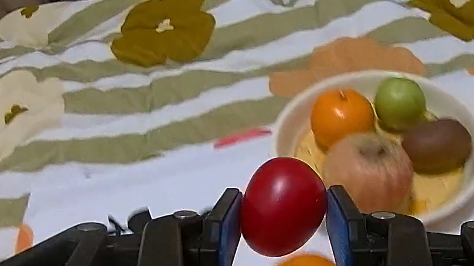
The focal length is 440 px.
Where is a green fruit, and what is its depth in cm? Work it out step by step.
Pixel: (401, 98)
Edges: (399, 77), (399, 131)
Apparent size = 131 − 77 = 54 px
Real size ≈ 5.2 cm
Distance from the camera = focal length × real size / apparent size = 440 × 5.2 / 54 = 42.4 cm
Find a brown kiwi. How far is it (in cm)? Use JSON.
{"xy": [436, 146], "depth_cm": 36.6}
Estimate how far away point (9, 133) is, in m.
0.790
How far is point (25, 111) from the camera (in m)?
0.836
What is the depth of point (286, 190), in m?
0.137
